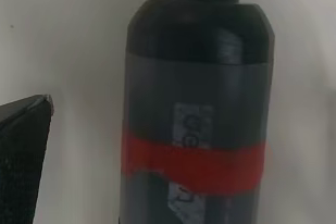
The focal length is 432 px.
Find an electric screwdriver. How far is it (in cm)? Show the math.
Location: (195, 164)
Opposite edges: (124, 102), (267, 108)
Size in pixels = √((267 - 124)² + (108 - 102)²) = 143 px
Real size ≈ 3.0 cm
Distance = focal length × real size / size in pixels = 432 × 3.0 / 143 = 9.1 cm
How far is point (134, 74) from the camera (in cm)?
9.0
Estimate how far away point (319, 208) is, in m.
0.116
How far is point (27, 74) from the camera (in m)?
0.118
